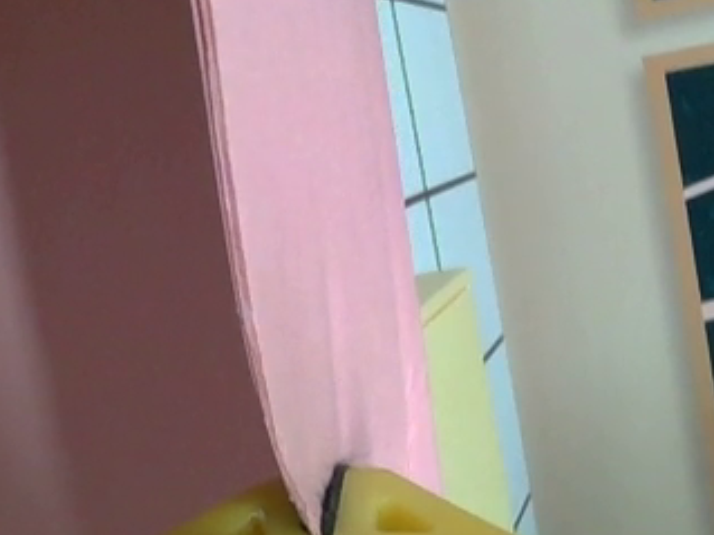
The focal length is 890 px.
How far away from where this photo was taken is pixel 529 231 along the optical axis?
563 millimetres

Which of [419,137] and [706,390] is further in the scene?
[706,390]

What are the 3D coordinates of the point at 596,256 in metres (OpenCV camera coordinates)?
(0.147, -0.007, 0.554)

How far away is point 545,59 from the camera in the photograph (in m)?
0.541

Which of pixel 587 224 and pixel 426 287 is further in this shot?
pixel 587 224

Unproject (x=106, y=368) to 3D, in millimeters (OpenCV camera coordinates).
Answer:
(-46, 19, 162)

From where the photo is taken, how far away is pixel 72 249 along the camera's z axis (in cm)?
16.1

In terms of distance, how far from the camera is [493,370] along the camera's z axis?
51.8cm

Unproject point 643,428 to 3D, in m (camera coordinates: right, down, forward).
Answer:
(0.177, 0.099, 0.565)

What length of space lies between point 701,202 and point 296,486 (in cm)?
49.7

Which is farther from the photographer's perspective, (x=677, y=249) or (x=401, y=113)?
(x=677, y=249)

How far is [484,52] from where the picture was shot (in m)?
0.549

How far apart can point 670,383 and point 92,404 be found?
18.10 inches

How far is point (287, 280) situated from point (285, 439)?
0.014 metres

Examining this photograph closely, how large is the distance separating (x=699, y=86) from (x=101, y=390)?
0.448 meters

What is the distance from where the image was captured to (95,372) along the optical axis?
0.163m

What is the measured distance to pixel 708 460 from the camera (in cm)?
55.7

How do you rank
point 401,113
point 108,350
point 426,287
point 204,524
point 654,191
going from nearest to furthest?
point 204,524, point 108,350, point 426,287, point 401,113, point 654,191

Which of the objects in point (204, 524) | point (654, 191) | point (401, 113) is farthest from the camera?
point (654, 191)

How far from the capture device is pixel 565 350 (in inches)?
22.46

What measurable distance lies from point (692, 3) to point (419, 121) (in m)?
0.190

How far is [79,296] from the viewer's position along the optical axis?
162 mm

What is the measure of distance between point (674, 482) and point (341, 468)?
52.7cm
